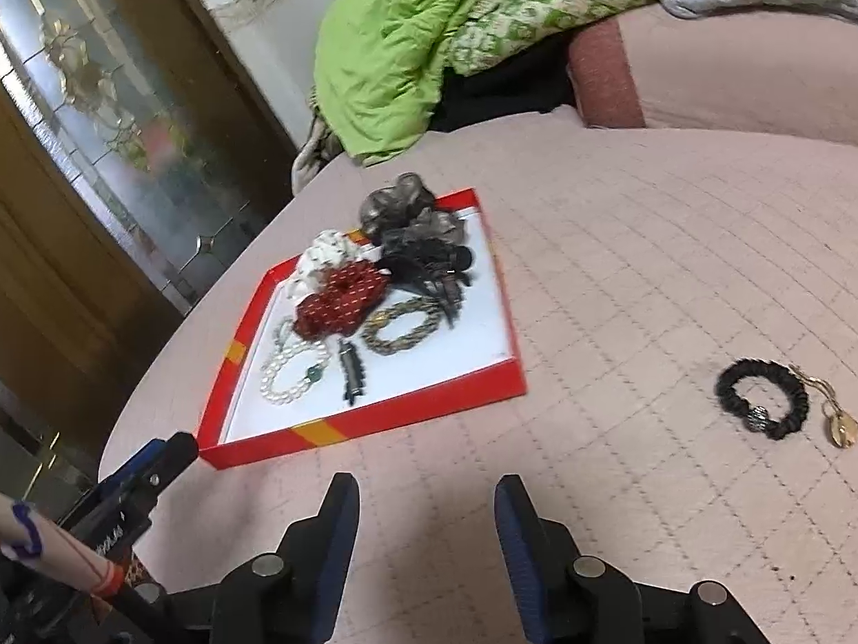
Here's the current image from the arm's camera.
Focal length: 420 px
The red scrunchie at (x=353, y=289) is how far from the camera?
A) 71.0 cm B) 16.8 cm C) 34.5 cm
C
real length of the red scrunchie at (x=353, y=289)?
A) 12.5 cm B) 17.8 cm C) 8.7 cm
C
